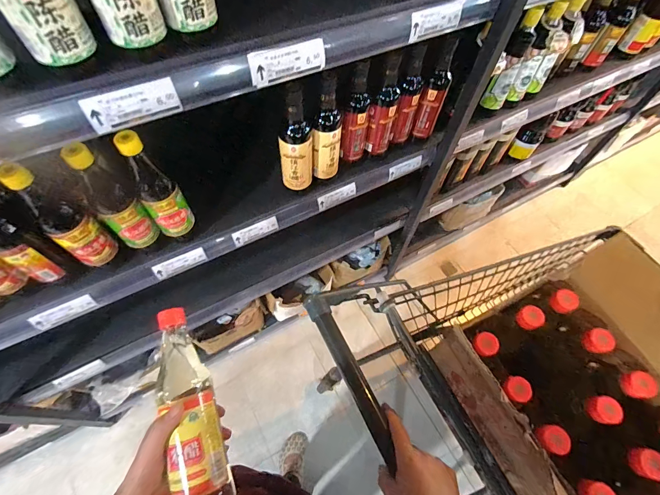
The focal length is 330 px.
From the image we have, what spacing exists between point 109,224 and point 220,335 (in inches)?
26.51

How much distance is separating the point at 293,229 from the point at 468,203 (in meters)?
0.826

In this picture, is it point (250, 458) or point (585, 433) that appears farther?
point (250, 458)

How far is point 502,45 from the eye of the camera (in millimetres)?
601

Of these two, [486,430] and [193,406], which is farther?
[486,430]

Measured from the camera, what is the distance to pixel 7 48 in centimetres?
32.9

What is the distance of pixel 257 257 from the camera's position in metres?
0.966

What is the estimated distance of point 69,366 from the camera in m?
0.820

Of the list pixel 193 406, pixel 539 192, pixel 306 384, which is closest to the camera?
pixel 193 406

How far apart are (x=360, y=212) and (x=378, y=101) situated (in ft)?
1.370

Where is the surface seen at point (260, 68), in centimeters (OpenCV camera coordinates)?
(-9.1, -23.4, 43.0)

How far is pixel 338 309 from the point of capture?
1.430 metres

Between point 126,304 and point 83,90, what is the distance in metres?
0.659

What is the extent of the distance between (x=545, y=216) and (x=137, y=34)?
1939 mm

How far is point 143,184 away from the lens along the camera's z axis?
1.705 ft

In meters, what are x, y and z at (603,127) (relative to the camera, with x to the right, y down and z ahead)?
(1.202, -0.525, 1.448)

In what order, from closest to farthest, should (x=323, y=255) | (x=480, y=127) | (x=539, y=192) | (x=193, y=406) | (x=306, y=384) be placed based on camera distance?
(x=193, y=406)
(x=480, y=127)
(x=323, y=255)
(x=306, y=384)
(x=539, y=192)

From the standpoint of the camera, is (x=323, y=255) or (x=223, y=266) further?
(x=323, y=255)

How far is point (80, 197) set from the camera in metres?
0.497

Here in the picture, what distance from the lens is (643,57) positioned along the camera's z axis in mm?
1142

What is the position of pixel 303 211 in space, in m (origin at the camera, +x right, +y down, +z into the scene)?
(-0.061, -0.082, 0.756)

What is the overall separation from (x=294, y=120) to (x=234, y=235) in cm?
27.0

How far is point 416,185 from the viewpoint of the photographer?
104.0cm
